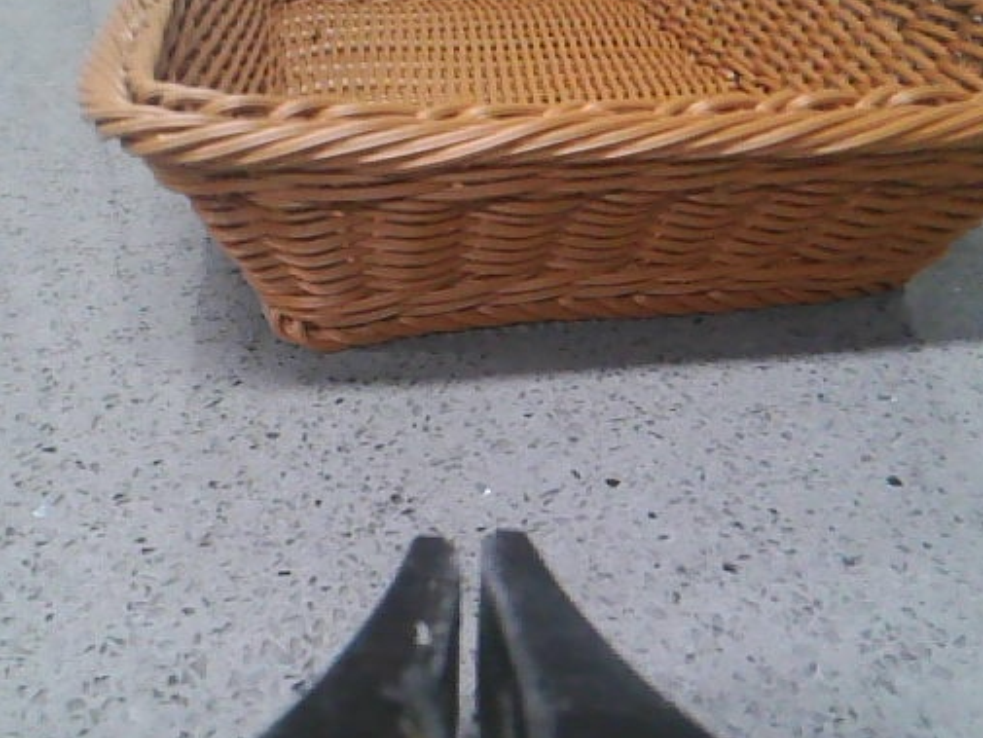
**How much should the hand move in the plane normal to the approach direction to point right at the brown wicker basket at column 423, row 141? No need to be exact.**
1 centimeter to the left; 5 centimeters up

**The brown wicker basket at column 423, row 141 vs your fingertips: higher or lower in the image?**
higher

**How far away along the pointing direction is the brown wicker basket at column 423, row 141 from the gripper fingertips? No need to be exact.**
9 centimeters

